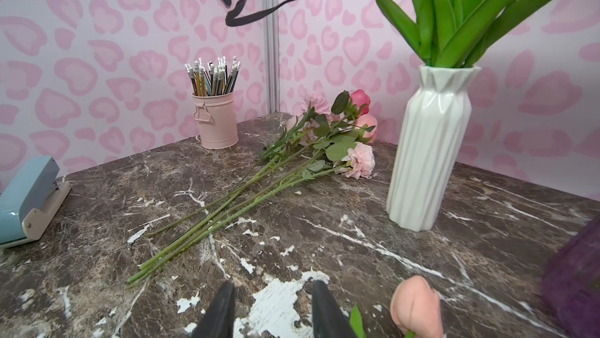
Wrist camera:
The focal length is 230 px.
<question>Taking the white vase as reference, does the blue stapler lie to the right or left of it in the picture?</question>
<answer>left</answer>
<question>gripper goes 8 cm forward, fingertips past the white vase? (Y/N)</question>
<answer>N.</answer>
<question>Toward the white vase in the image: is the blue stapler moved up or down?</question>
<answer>up</answer>
